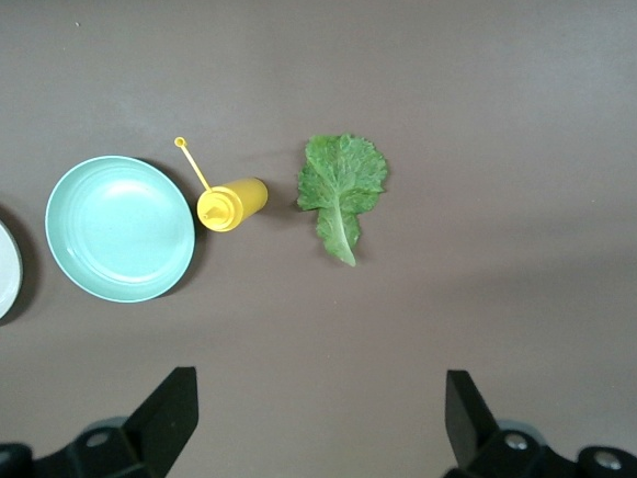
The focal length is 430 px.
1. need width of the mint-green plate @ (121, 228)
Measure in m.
0.197 m
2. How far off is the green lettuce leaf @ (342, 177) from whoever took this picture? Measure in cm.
55.5 cm
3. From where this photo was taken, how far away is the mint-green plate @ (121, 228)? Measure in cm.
57.9 cm
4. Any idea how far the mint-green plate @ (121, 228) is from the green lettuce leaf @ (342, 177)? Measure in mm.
313 mm
